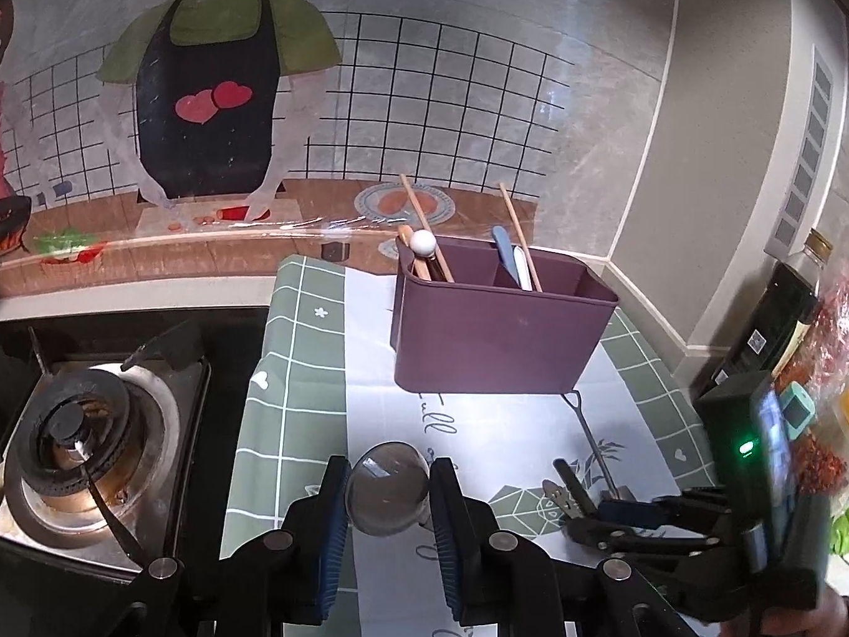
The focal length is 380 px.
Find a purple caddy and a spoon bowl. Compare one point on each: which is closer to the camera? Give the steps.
Purple caddy: at (495, 337), depth ≈ 29.3 cm
Spoon bowl: at (386, 496), depth ≈ 11.5 cm
Depths: 11.5 < 29.3
Answer: spoon bowl
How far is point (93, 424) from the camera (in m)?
0.222
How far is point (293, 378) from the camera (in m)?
0.312
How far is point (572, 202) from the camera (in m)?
0.430
